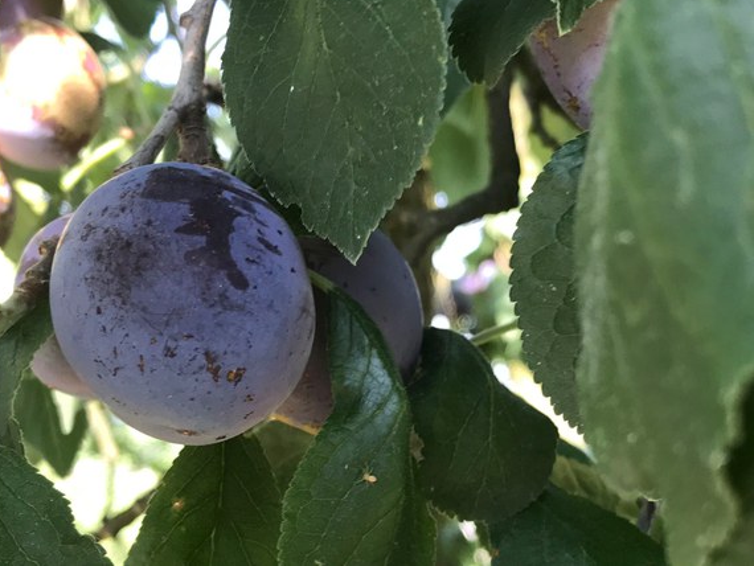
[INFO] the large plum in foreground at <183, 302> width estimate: 4.2 centimeters.
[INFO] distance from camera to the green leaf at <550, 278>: 25.3 centimeters.
